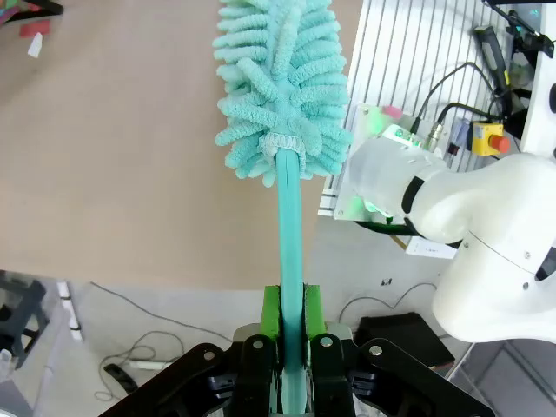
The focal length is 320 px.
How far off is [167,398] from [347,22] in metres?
0.442

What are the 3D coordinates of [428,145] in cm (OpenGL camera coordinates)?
(28.7, 13.5, -56.6)

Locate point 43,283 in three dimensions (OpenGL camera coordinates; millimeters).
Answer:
(-1291, -376, -1330)

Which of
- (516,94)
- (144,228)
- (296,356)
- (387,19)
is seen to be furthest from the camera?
(516,94)

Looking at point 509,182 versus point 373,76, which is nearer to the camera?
point 509,182

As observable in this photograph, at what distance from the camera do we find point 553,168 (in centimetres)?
26.4

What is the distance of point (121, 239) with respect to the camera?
16.49 inches

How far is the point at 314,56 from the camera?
127 mm

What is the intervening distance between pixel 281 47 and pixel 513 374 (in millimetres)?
3593

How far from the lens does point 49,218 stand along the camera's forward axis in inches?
14.84

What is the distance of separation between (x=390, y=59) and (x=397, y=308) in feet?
5.711

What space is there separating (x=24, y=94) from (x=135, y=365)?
1.845 m

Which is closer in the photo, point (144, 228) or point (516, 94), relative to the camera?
point (144, 228)

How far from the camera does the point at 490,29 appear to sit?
1.654 feet

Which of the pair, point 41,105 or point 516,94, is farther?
point 516,94

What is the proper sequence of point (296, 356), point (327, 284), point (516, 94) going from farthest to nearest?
point (327, 284) → point (516, 94) → point (296, 356)

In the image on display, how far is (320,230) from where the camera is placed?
153.3 centimetres

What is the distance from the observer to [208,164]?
1.336ft

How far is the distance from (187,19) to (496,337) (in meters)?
0.536

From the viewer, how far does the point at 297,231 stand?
125 mm

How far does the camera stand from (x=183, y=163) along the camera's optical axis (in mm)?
398

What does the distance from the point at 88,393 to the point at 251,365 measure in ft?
8.346

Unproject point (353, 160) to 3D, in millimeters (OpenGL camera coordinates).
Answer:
(138, 106, -605)
